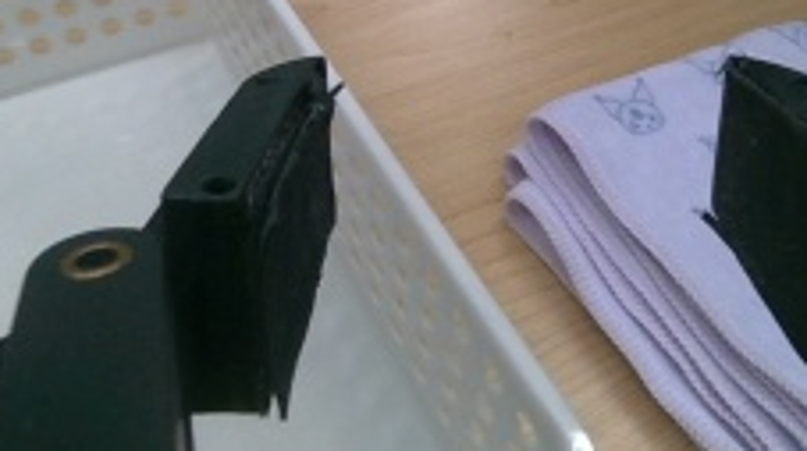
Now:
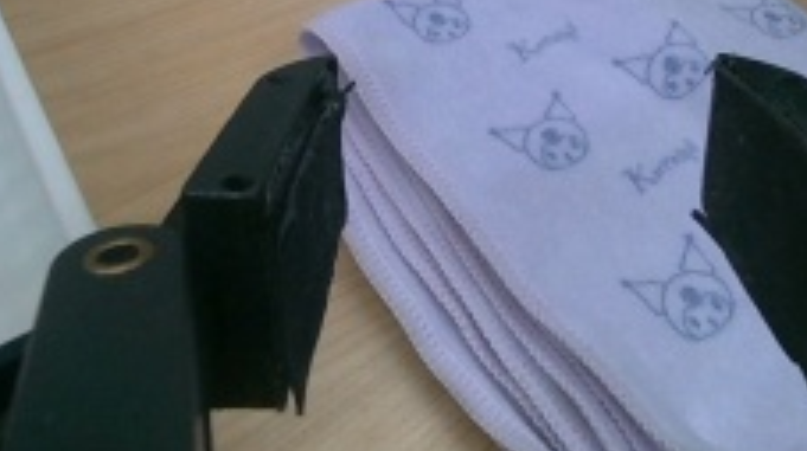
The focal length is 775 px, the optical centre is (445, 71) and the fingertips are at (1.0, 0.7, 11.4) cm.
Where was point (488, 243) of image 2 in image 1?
[706, 301]
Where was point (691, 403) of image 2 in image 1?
out of view
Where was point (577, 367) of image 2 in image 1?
[793, 407]
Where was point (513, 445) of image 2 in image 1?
out of view
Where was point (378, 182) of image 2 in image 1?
[601, 247]
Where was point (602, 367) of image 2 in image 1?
out of view
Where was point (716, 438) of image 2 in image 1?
out of view
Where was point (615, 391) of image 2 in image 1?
out of view
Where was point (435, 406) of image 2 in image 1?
[662, 436]
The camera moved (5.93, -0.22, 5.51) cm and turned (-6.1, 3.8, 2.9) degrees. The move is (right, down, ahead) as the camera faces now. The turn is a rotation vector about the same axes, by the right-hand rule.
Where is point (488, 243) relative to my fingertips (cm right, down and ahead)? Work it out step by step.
In image 1: (706, 301)
Lens distortion: small
Corrected for the turn = (706, 301) rotated by (6.1, -3.8, -2.9) degrees = (653, 199)
Disparity in x = 653 - 488 = 165 px
Pixels from centre = 653 - 445 = 208 px
Depth = (focal length * move right - pixels from centre * move ahead) / disparity = (775 * 5.93 - 208 * 5.51) / 165 = (4595.75 - 1146.08) / 165 = 3449.67 / 165 = 20.9 cm
Right of the camera = (x - centre x) * depth / focal length = (488 - 445) * 20.9 / 775 = 1.2 cm
Down from the camera = (y - centre y) * depth / focal length = (243 - 71) * 20.9 / 775 = 4.6 cm
Offset = (right, down, depth) - fingertips = (1.2, 4.6, 20.9) - (1.0, 0.7, 11.4) = (0.2, 3.9, 9.5) cm
If I closed now, would that point be between the fingertips? no
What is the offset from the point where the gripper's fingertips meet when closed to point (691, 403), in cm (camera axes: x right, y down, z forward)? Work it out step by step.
In image 1: out of view, so can't triangulate
Depth ≈ 18.2 cm
Right of the camera = (x - centre x) * depth / focal length = (691 - 445) * 18.2 / 775 = 5.8 cm
Down from the camera = (y - centre y) * depth / focal length = (403 - 71) * 18.2 / 775 = 7.8 cm
Offset = (right, down, depth) - fingertips = (5.8, 7.8, 18.2) - (1.0, 0.7, 11.4) = (4.8, 7.1, 6.8) cm
If I closed now, would that point be between the fingertips? no
